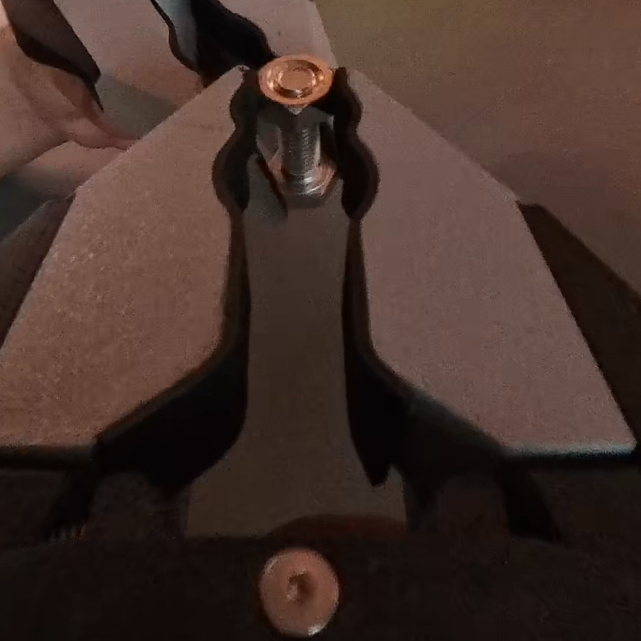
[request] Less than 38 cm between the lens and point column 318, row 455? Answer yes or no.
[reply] Yes
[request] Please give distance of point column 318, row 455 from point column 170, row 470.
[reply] About 15.7 cm apart.
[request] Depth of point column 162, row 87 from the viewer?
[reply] About 16.1 cm from the camera.
